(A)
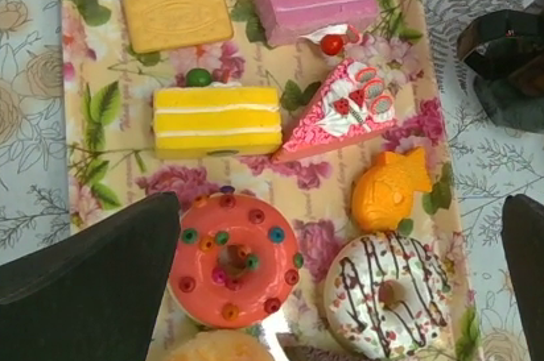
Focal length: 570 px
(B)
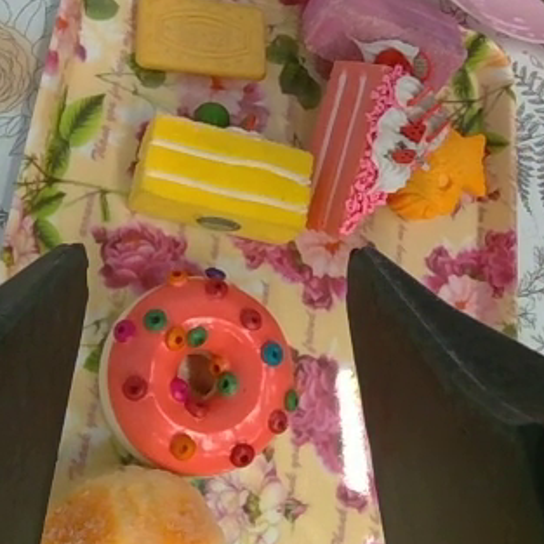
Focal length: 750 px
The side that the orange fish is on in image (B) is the right.
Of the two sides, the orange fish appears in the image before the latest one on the right.
